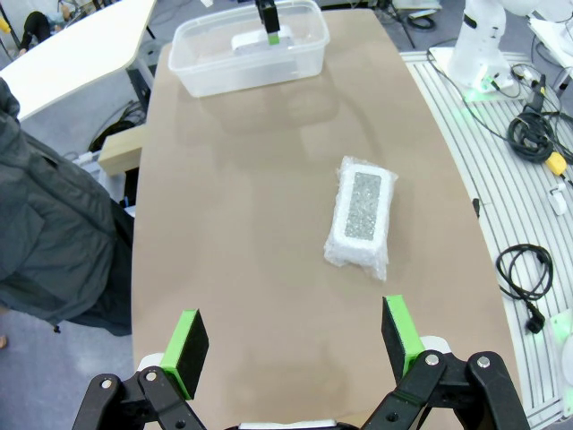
Prompt: camera to the surface at column 277, row 276 longer than camera to the surface at column 43, row 125? Return a boolean.
Response: False

Prompt: Could you estimate how far the surface at column 418, row 30 is from the camera? Answer in inches.
Response: 80.9 inches

Prompt: Guess how far the surface at column 183, row 12 is from the lens. Answer in inches.
Response: 96.7 inches

Prompt: So which is further, the surface at column 232, row 390 or the surface at column 566, row 161?
Response: The surface at column 566, row 161

